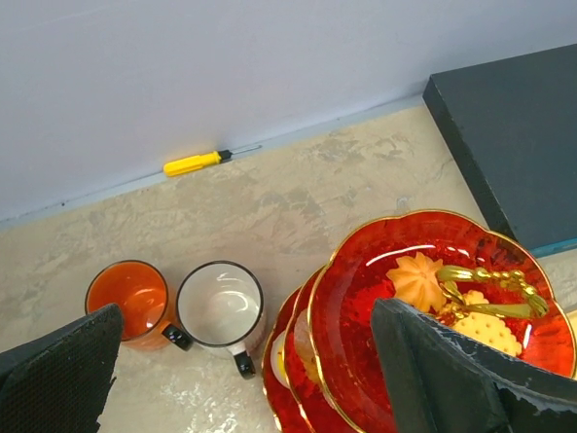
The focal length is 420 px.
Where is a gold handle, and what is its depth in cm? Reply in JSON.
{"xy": [450, 274], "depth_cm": 27.7}
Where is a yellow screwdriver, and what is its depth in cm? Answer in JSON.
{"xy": [198, 161], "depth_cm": 60.3}
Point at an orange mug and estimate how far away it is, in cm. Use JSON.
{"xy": [130, 284], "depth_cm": 47.2}
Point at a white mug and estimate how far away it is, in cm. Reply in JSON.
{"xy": [219, 306], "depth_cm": 50.0}
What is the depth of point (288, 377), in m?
0.345
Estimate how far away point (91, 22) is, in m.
0.406
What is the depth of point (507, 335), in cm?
26.3
